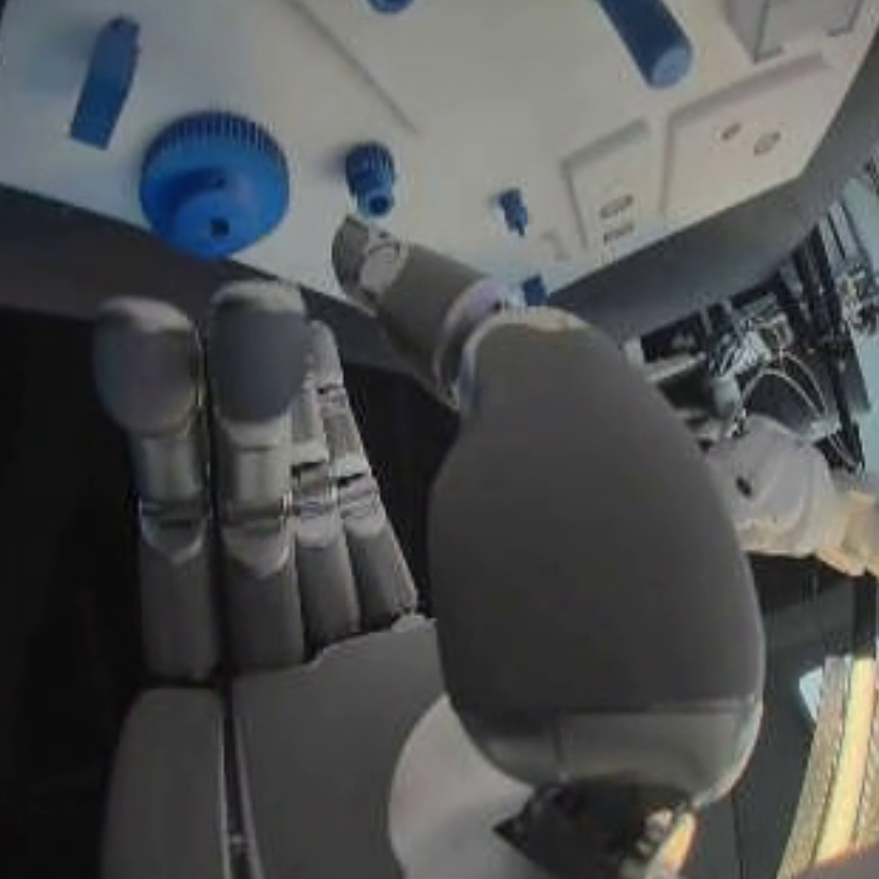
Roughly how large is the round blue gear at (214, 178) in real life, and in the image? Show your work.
Actual size ≈ 4.7 cm
Opposite edges: (214, 112), (214, 256)
Apparent size = 256 - 112 = 144 px
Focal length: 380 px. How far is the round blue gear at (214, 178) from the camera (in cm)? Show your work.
Distance = focal length · actual size / apparent size = 380 · 4.7 / 144 = 12.4 cm
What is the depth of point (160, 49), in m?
0.080
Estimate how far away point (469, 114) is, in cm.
14.1
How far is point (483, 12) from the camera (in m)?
0.098
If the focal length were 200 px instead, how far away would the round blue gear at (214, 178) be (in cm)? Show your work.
Distance = focal length · actual size / apparent size = 200 · 4.7 / 144 = 6.5 cm
